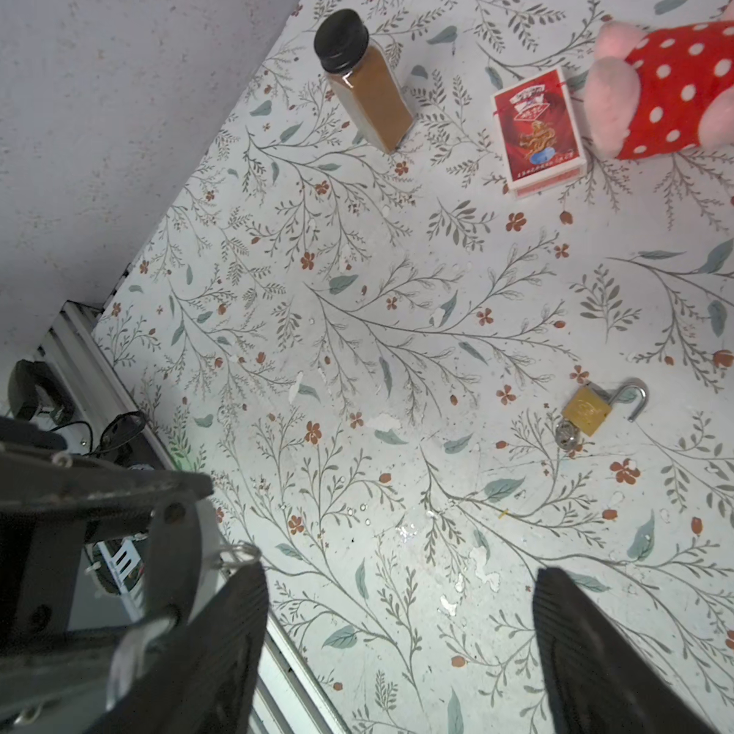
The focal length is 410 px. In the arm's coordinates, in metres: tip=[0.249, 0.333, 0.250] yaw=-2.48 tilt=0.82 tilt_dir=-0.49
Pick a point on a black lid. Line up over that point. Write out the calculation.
Black lid: at (342, 42)
Where the gripper would land: (526, 513)
Gap right in the image ≈ -0.094 m
Gap up in the image ≈ 0.327 m
Image right, in the arm's axes = (cos(yaw), sin(yaw)) = (cos(-2.48), sin(-2.48)) = (-0.789, -0.614)
Image up, in the arm's axes = (-sin(yaw), cos(yaw)) = (0.614, -0.789)
Move = gap right * image right + gap up * image up = -0.094 * (-0.789, -0.614) + 0.327 * (0.614, -0.789) = (0.275, -0.200) m
Goal = tip + move = (0.249, 0.333) + (0.275, -0.200) = (0.524, 0.133) m
Length of the move = sqrt(0.275^2 + (-0.200)^2) = 0.340 m
Lined up to begin with (within 0.02 m)? 0.340 >= 0.02, so no
